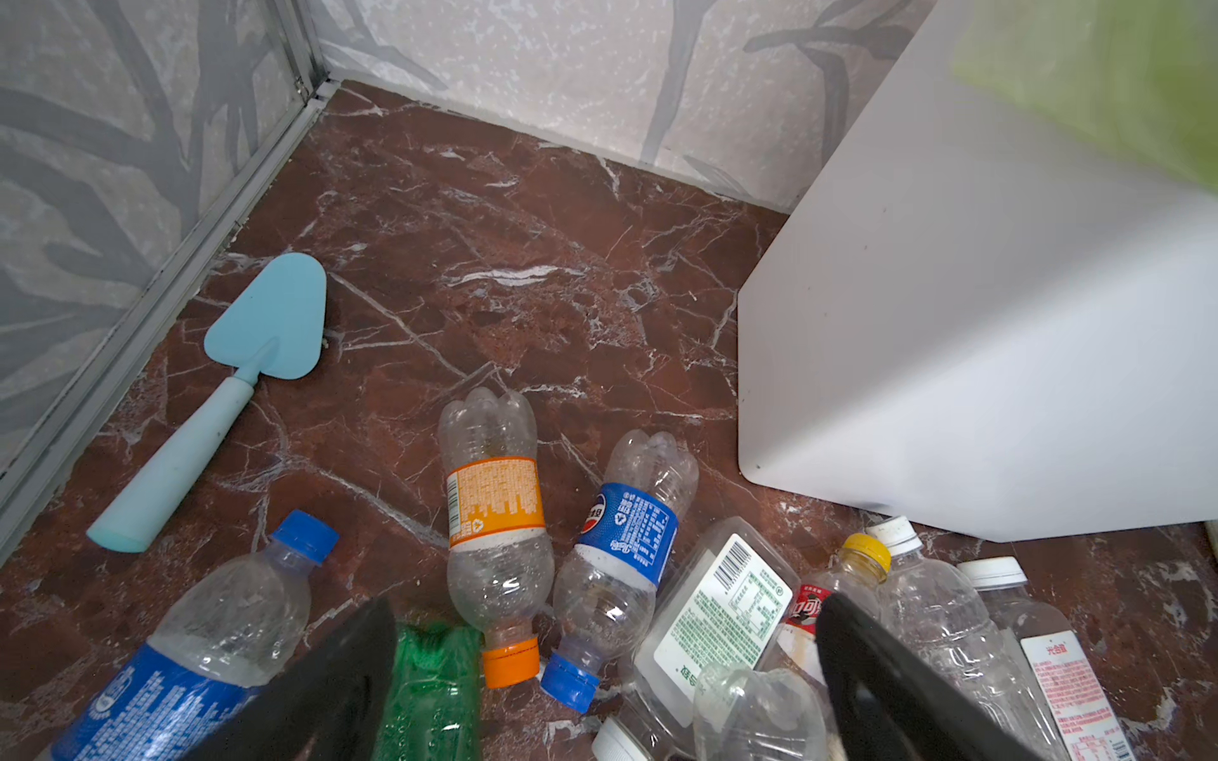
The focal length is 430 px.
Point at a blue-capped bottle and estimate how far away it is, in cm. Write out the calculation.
Position in the image: (611, 572)
Endpoints: (569, 553), (658, 584)
Apparent size = sqrt((658 - 569)**2 + (584 - 553)**2) = 94 px
Physical size ~ 5.6 cm
Distance = focal length * physical size / apparent size = 430 * 5.6 / 94 = 25.6 cm
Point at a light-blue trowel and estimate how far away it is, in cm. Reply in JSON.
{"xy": [264, 337], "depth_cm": 30.4}
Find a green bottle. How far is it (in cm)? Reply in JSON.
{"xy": [433, 701], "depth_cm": 21.0}
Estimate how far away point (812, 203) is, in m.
0.331
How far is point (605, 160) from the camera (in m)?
0.489
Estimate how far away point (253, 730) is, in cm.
6.1
